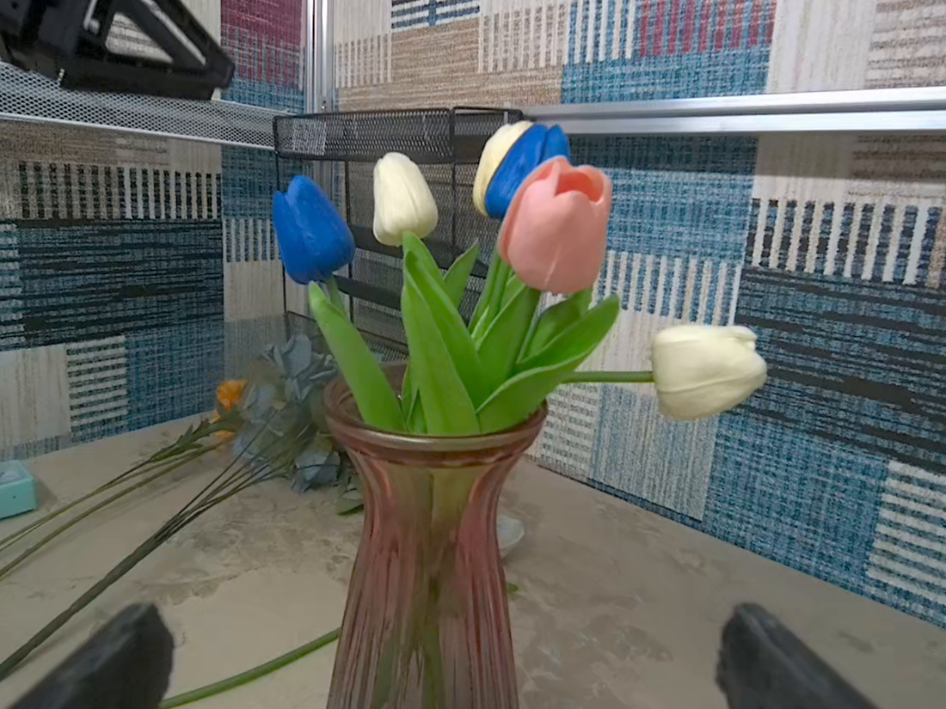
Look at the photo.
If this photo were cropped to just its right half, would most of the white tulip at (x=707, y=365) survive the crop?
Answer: yes
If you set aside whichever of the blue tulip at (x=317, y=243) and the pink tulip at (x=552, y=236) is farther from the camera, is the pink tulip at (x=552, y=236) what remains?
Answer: yes
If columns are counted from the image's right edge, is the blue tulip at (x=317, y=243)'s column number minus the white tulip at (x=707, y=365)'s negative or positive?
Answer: positive
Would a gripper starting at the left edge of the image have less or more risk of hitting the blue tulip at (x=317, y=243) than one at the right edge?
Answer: more
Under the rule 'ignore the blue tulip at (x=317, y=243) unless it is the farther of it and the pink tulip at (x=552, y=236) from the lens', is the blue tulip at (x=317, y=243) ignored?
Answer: no
